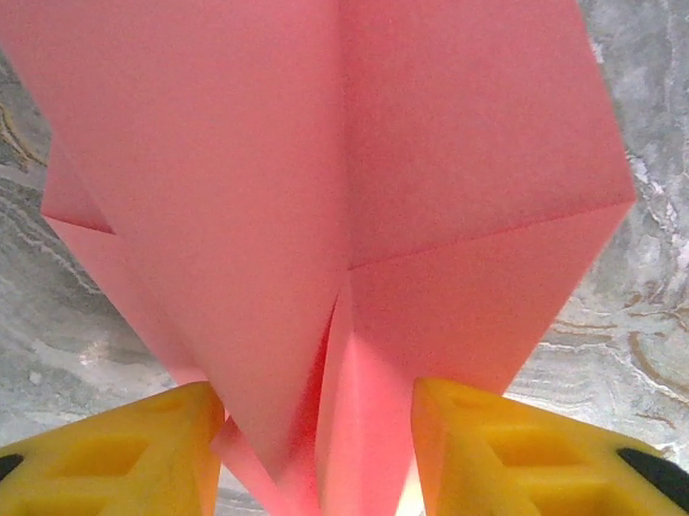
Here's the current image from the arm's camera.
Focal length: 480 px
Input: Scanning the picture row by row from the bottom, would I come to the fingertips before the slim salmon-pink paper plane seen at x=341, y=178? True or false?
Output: true
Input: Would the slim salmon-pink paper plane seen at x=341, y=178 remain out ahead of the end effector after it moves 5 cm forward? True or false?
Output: false
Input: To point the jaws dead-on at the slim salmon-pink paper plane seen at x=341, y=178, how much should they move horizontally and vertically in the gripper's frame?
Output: 0.5 cm right, then 4.0 cm up
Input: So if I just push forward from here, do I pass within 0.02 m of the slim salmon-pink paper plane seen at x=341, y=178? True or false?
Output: false
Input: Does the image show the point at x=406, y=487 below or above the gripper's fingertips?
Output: below
